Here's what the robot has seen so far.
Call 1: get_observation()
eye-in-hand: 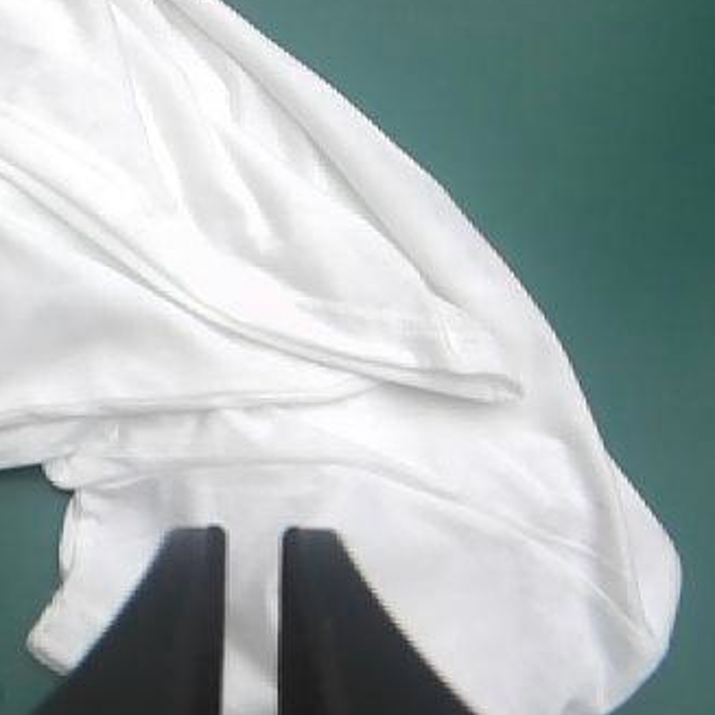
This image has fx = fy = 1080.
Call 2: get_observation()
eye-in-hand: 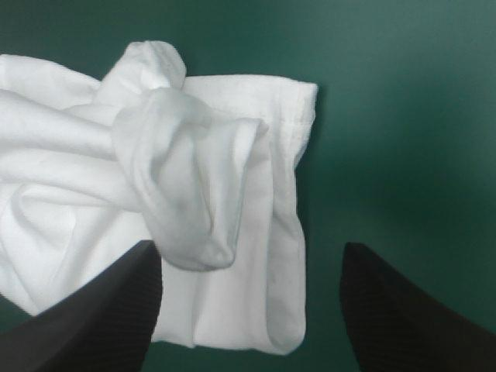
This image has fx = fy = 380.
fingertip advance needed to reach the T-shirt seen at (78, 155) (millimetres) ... 58
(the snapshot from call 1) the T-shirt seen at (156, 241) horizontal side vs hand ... left
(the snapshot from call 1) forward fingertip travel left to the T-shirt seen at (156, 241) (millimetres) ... 295
